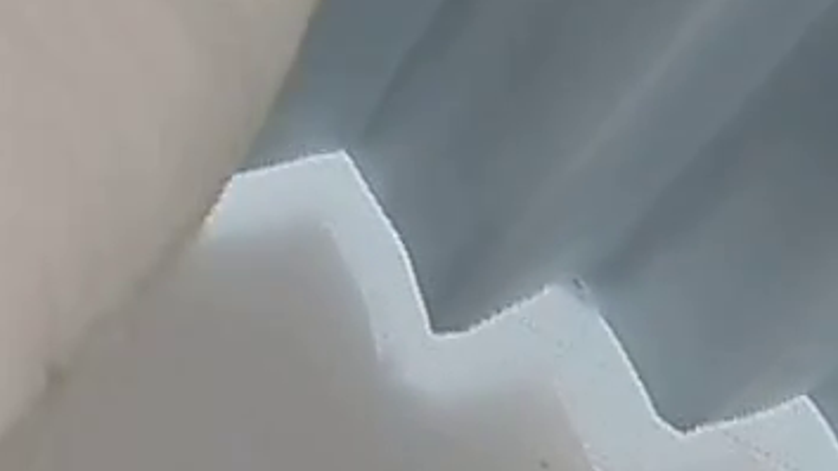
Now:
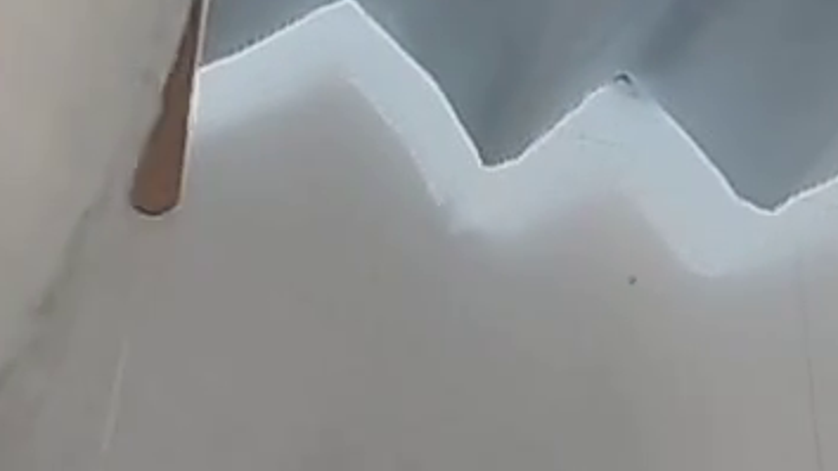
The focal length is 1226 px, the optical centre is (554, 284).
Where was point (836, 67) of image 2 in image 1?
[772, 314]
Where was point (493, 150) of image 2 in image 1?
[443, 320]
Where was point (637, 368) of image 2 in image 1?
out of view
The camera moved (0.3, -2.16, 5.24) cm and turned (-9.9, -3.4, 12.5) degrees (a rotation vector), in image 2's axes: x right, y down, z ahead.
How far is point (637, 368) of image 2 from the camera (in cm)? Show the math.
Same point in image 1: out of view, so can't triangulate
Estimated depth ≈ 71.3 cm
